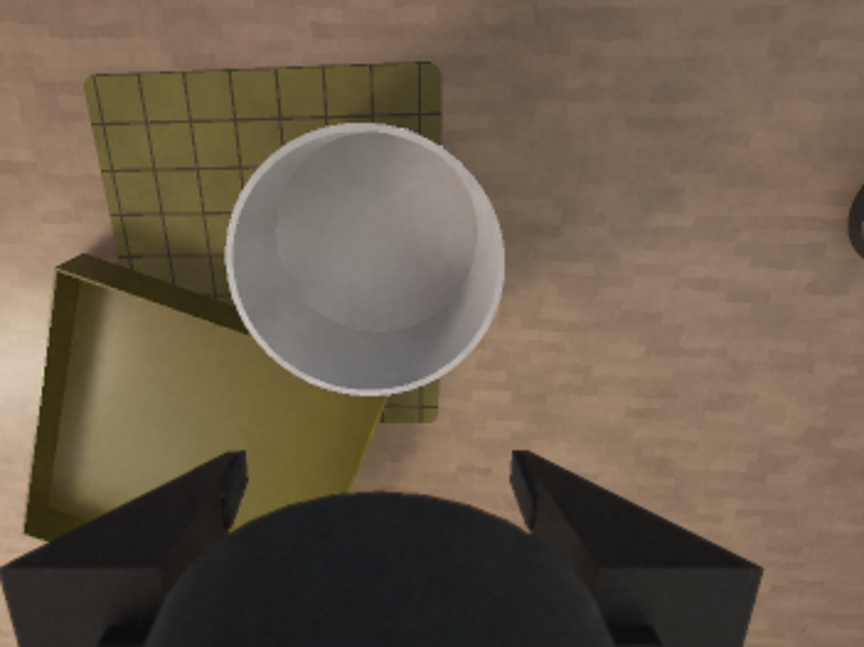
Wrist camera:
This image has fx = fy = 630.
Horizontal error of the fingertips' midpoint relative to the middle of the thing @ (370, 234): 4.2 cm
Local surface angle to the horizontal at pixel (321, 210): 0°
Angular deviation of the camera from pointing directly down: 21°
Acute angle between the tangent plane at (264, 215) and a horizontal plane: 85°
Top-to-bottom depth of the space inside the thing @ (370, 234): 9.5 cm
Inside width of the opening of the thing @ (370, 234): 18.0 cm
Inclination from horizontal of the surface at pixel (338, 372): 85°
